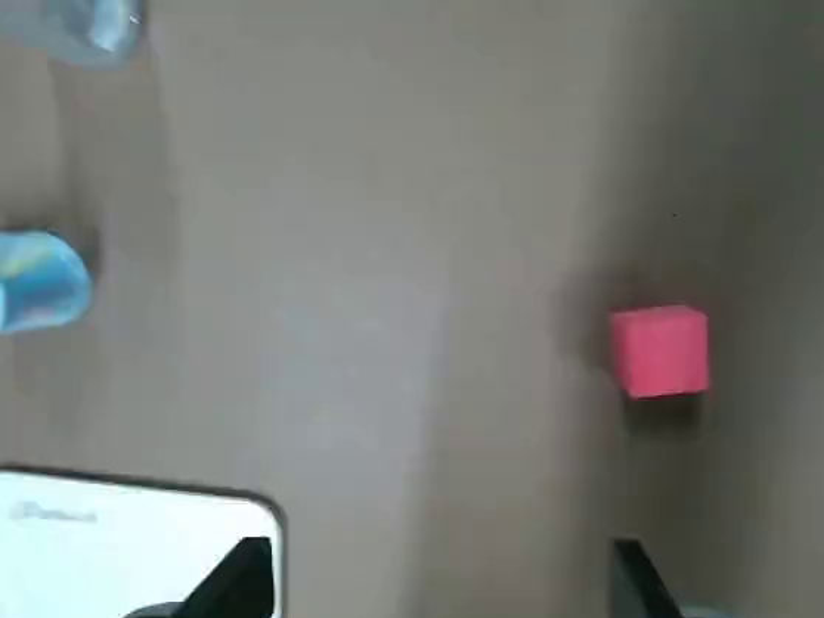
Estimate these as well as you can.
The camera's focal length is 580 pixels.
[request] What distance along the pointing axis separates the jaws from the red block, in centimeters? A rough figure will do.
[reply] Roughly 29 cm.
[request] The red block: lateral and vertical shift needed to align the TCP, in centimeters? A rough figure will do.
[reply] Right 14 cm, up 3 cm.
